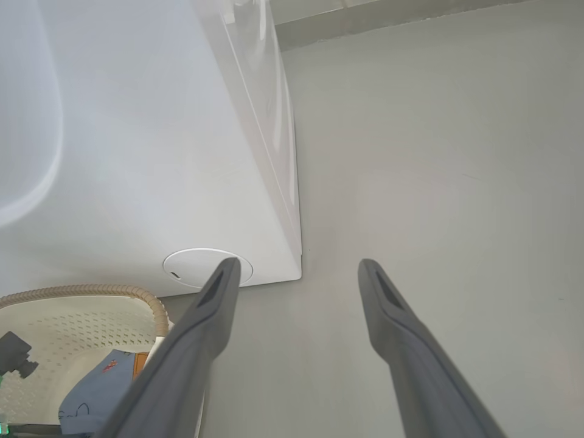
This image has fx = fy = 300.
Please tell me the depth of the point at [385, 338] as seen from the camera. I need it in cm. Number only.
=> 7.6
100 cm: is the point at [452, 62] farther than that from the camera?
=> no
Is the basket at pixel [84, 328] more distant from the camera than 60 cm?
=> no
